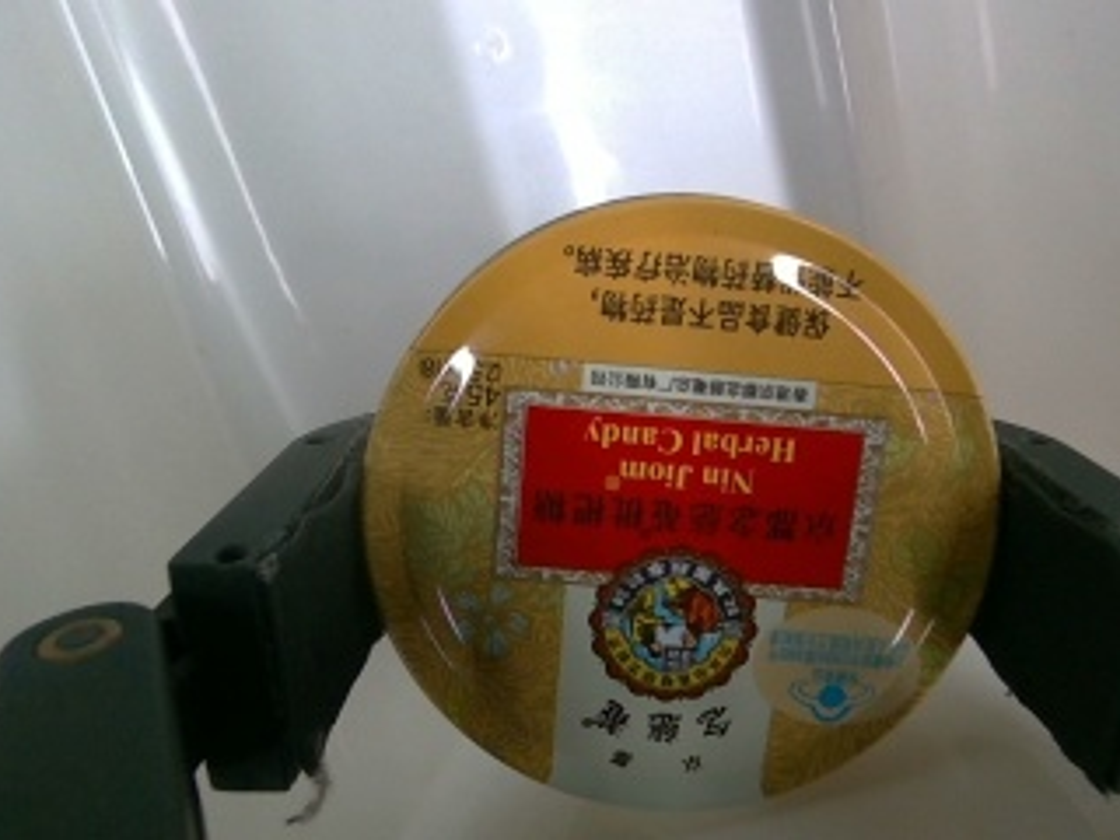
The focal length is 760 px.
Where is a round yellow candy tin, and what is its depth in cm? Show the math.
Pixel: (680, 498)
Endpoints: (365, 502), (995, 502)
Size in pixels = 995 - 365 = 630 px
Actual size ≈ 6.8 cm
Distance from the camera = focal length × actual size / size in pixels = 760 × 6.8 / 630 = 8.2 cm
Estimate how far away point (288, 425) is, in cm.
16.2
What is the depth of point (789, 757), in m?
0.086
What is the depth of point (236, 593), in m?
0.064
